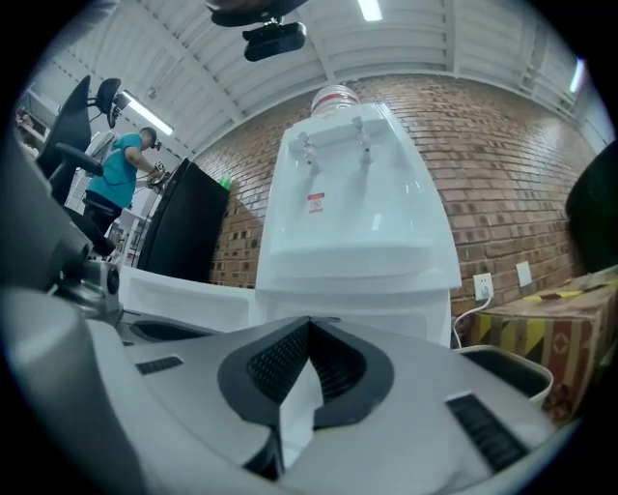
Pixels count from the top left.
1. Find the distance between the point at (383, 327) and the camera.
Roughly 17.5 centimeters
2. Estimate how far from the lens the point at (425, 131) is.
Roughly 56.8 centimeters
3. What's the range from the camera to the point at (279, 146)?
Roughly 95.5 centimeters
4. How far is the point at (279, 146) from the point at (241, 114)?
Roughly 165.4 centimeters
